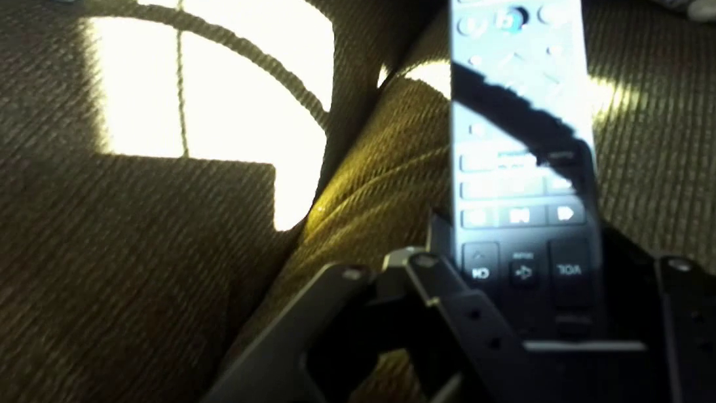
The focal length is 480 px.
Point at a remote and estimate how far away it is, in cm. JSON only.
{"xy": [525, 215], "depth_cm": 14.4}
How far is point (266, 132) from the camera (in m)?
0.232
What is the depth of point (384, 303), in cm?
11.6
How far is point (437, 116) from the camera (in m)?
0.229
